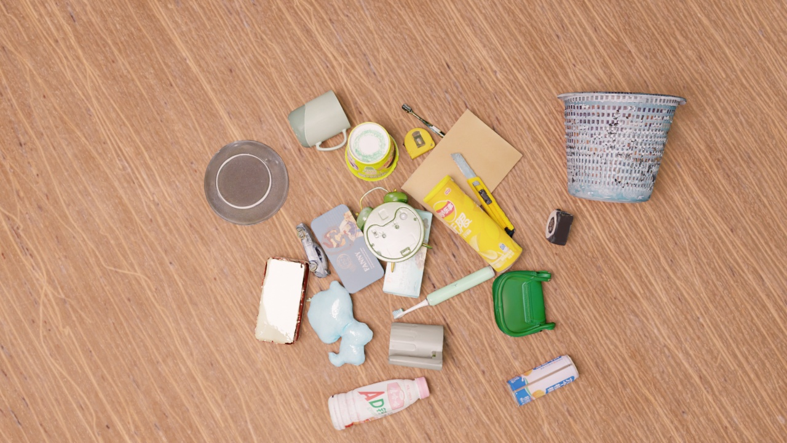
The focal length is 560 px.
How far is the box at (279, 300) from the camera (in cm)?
112.4
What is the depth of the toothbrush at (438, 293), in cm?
114.4
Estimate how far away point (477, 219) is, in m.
1.08
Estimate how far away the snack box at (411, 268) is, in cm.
113.6
